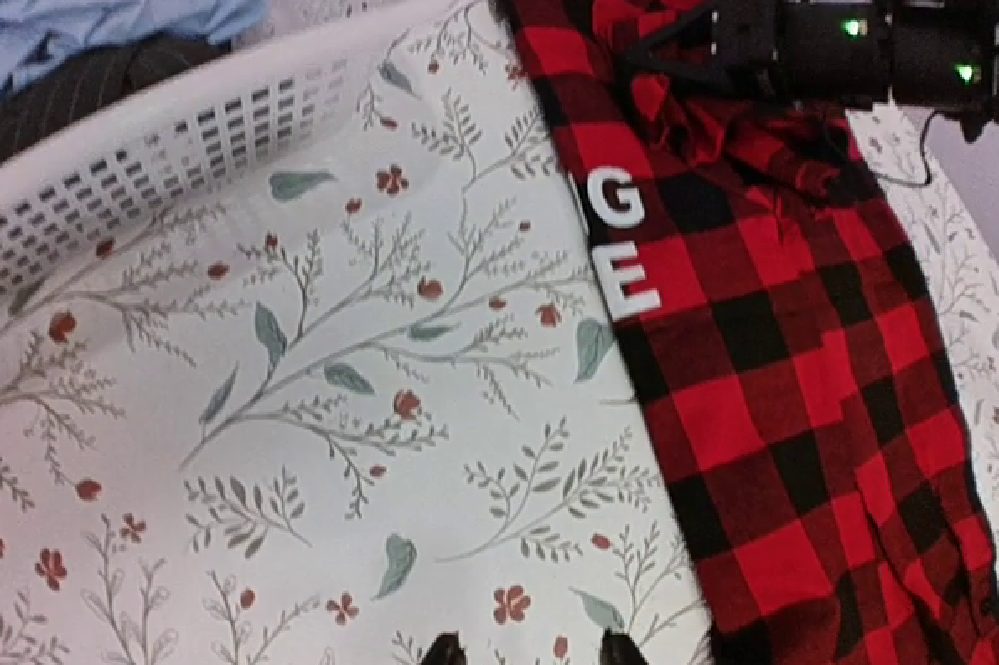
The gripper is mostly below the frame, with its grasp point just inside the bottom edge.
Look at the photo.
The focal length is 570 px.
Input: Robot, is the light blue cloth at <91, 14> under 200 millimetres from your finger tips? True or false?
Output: false
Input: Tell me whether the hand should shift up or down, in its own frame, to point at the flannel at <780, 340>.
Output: down
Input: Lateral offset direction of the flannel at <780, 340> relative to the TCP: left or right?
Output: right
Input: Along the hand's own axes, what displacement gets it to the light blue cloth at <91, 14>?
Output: 182 millimetres to the left, 151 millimetres up and 139 millimetres forward
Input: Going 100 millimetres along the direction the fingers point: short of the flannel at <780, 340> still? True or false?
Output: true
